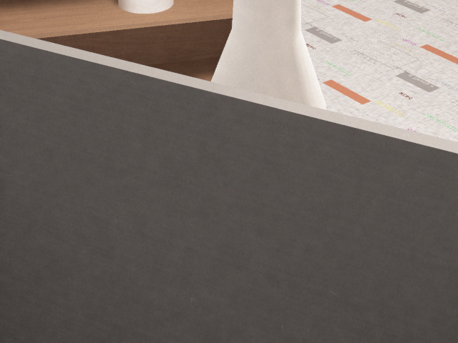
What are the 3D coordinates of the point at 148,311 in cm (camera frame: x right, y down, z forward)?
(-3.0, 5.2, 33.4)

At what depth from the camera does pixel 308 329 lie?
29.9 cm

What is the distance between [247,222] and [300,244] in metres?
0.019

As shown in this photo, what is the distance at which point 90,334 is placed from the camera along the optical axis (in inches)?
14.12

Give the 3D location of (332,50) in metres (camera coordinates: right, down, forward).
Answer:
(0.270, -0.316, 2.324)

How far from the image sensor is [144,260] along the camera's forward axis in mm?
321

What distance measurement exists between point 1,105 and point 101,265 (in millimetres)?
70

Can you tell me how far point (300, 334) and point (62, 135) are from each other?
10.7 centimetres

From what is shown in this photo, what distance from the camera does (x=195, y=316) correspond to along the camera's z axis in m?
0.323

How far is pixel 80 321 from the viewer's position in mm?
357

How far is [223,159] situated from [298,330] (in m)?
0.066

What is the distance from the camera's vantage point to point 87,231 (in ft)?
1.077

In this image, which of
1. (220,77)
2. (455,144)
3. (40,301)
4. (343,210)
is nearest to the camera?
(455,144)

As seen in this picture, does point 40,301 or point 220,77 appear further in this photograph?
point 220,77

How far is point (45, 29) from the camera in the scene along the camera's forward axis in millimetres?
1318

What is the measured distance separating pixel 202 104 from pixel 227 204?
0.035 meters

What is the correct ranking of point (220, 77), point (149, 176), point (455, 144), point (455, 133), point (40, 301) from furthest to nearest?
point (455, 133)
point (220, 77)
point (40, 301)
point (149, 176)
point (455, 144)

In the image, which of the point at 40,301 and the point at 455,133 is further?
the point at 455,133

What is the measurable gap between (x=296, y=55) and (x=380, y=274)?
0.518 feet

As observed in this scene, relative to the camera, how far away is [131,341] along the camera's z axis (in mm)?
348

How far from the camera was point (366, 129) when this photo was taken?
0.250m

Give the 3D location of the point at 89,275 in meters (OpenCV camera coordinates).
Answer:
(-0.053, 0.040, 0.340)

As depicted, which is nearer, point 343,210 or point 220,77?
point 343,210
